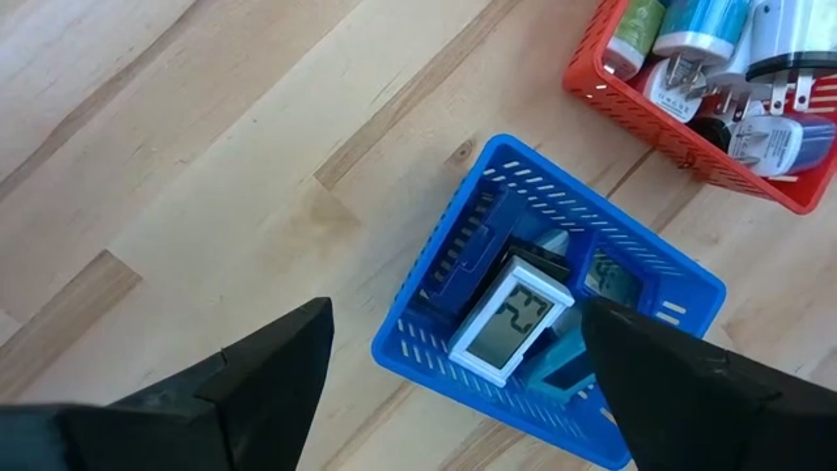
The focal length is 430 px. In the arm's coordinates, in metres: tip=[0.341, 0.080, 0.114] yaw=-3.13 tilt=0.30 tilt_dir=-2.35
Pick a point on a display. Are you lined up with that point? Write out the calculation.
Display: pixel (509, 321)
Where the gripper would land: (391, 242)
Error right in the picture ≈ 0.055 m
Error up in the picture ≈ -0.037 m
Picture right, in the arm's axes = (cos(yaw), sin(yaw)) = (cos(-3.13), sin(-3.13)) = (-1.000, -0.012)
Picture up, in the arm's axes = (-sin(yaw), cos(yaw)) = (0.012, -1.000)
Move = error right × picture right + error up × picture up = 0.055 × (-1.000, -0.012) + (-0.037) × (0.012, -1.000) = (-0.055, 0.036) m
New position = tip + move = (0.341, 0.080) + (-0.055, 0.036) = (0.286, 0.116) m
Length of the move = √((-0.055)² + 0.036²) = 0.066 m
Lined up (within 0.02 m)? 0.066 ≥ 0.02, so no
